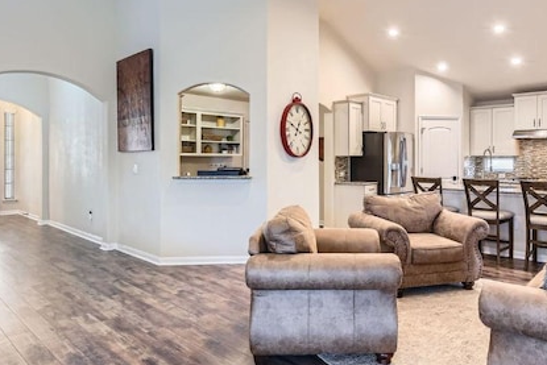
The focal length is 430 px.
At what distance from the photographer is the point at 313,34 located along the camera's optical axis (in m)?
5.39

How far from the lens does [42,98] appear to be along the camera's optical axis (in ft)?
27.7

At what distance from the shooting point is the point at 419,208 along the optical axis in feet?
13.8

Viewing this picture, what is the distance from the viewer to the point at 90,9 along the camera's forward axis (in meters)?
5.74

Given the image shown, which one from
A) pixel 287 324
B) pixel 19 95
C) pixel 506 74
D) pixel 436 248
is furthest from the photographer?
pixel 19 95

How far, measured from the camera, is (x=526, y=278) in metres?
4.11

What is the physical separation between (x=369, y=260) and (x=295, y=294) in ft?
1.56

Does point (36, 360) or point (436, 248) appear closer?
point (36, 360)

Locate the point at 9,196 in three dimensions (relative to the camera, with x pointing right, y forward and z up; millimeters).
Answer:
(-5869, 10428, -297)

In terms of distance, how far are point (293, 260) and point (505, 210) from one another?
372 cm

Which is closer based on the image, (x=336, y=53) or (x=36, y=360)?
(x=36, y=360)

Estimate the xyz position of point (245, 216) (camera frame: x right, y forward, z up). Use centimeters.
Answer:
(-30, 509, -39)

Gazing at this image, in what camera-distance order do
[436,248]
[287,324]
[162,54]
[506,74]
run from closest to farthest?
1. [287,324]
2. [436,248]
3. [162,54]
4. [506,74]

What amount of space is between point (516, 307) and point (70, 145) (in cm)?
743

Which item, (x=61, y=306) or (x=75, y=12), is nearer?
(x=61, y=306)

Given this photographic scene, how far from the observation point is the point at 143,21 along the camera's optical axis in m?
5.36

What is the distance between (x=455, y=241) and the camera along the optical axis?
3834 millimetres

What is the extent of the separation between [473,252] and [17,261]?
520 centimetres

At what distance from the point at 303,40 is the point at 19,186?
26.9ft

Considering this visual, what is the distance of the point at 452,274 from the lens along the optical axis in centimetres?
381

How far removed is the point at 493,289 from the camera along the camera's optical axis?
6.29ft

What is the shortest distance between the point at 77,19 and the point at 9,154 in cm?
616

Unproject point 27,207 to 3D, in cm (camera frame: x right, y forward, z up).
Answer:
(-539, 1021, -53)
